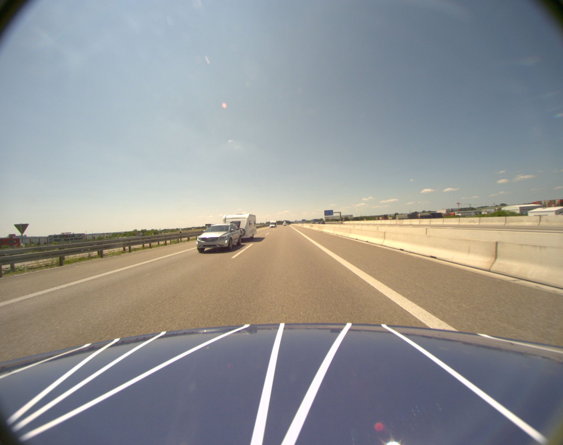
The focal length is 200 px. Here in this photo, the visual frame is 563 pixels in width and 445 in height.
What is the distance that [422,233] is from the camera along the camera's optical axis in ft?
37.7

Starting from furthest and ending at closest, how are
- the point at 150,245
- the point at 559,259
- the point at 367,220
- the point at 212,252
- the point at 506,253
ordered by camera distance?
the point at 367,220
the point at 150,245
the point at 212,252
the point at 506,253
the point at 559,259

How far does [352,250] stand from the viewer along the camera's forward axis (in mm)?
10746

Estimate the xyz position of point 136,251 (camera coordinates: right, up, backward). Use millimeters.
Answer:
(-10821, -1971, -14632)

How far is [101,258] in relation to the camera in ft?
36.8

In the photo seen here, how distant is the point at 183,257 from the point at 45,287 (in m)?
5.10

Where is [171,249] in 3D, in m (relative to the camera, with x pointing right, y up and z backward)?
(-8.12, -1.81, -14.46)

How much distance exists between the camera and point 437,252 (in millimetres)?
7249

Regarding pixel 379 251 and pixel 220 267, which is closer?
pixel 220 267

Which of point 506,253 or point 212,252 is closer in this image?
point 506,253

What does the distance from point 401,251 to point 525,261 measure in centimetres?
482

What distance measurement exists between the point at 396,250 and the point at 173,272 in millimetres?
9974

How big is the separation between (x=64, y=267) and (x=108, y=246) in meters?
4.46

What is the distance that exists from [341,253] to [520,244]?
19.9ft

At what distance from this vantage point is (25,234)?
1979 cm

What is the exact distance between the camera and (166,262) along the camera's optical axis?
9371 mm

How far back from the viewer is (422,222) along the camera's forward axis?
42648 mm

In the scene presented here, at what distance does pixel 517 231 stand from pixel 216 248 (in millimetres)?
25218

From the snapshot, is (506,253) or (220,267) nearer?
(506,253)

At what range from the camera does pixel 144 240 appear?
17428mm

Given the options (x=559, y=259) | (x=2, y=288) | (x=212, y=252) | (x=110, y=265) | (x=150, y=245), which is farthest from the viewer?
(x=150, y=245)

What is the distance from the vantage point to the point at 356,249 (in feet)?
36.5

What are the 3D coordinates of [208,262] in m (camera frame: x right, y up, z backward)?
(-3.33, -1.71, -8.90)
